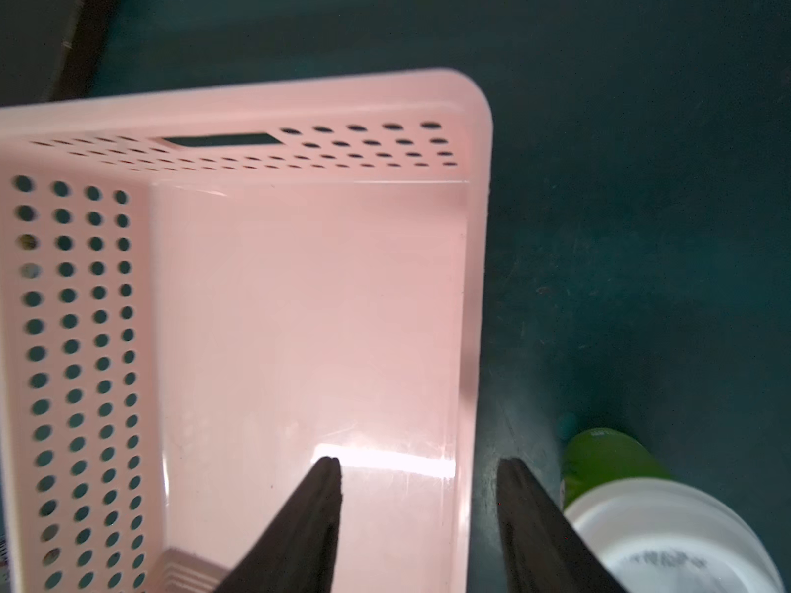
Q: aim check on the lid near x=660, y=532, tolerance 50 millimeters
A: No.
